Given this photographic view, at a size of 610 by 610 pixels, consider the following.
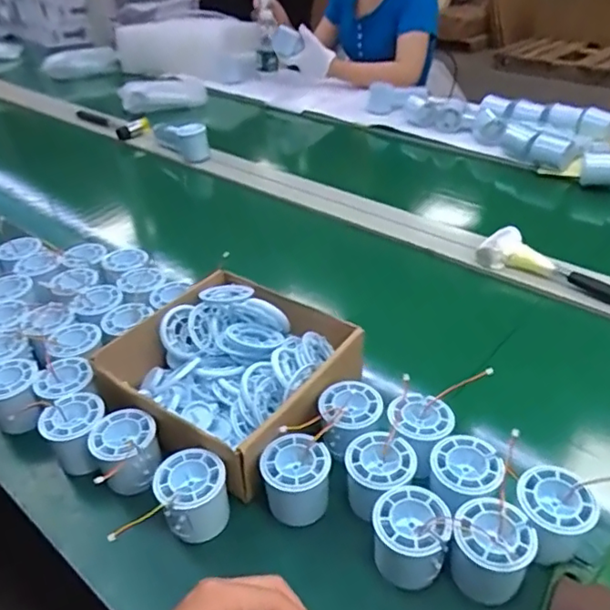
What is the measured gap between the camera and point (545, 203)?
3.511ft

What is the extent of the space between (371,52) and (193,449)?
1465mm

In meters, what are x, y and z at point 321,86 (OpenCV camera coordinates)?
(0.044, -0.575, 1.505)

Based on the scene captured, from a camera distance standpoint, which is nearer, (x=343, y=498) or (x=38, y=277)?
(x=343, y=498)

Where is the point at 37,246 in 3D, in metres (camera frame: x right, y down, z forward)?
(-0.355, -0.078, 0.759)

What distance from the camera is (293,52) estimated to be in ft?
4.710

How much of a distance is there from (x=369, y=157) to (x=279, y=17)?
0.395m

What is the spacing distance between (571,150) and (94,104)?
4.633 ft

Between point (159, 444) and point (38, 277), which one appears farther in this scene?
point (38, 277)

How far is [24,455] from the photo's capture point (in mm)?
559

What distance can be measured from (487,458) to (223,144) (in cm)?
139.3

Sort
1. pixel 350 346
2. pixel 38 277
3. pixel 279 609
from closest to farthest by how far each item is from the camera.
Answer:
pixel 279 609, pixel 350 346, pixel 38 277

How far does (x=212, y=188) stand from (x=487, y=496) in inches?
35.69

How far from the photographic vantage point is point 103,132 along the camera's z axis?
132.9cm

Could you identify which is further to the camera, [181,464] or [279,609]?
[181,464]

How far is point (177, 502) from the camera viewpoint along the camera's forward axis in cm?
43.4

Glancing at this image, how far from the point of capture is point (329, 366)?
51.7 cm

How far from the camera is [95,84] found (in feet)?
5.688

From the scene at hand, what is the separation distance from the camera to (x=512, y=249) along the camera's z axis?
0.757 m

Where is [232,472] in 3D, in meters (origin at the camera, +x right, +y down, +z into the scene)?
(-0.059, 0.138, 0.469)

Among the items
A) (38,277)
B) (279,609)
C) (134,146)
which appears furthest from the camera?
(134,146)

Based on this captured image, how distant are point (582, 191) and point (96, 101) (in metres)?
1.443

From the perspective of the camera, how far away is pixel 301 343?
1.852ft
